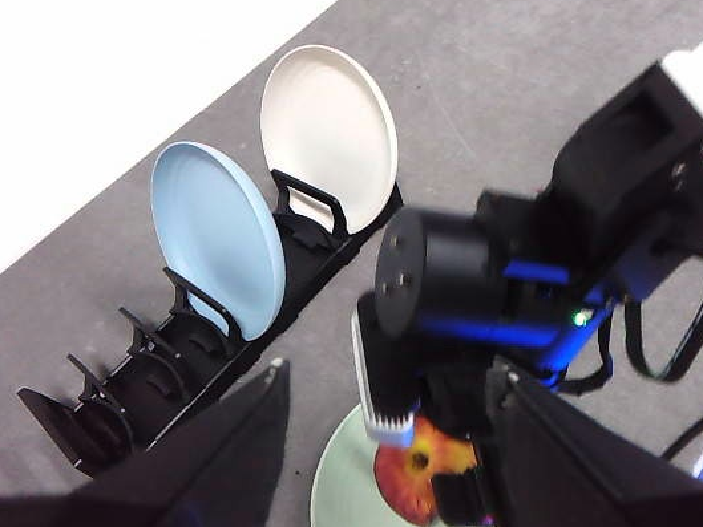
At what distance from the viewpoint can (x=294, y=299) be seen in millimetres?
629

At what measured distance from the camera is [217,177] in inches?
22.75

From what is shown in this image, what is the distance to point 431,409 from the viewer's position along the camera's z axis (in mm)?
278

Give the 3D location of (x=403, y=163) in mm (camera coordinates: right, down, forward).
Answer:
(63, -122, 734)

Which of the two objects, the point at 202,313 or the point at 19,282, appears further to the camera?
the point at 19,282

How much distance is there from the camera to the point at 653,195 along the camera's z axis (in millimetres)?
218

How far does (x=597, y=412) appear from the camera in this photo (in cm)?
48.4

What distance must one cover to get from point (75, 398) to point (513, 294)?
56.1 centimetres

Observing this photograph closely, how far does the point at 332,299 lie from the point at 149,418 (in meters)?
0.210

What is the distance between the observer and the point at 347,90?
623mm

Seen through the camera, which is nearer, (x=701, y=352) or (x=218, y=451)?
(x=218, y=451)

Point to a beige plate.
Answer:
[328,121]

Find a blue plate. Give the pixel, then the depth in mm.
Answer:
(217, 239), 625 mm

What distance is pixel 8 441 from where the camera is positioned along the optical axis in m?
0.647

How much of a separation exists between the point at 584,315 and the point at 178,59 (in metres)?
0.787

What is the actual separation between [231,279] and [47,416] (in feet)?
0.669

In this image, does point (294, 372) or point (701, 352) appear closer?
point (701, 352)

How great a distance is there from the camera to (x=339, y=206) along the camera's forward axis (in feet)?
2.038

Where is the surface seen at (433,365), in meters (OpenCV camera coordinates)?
(0.037, 0.047, 0.272)
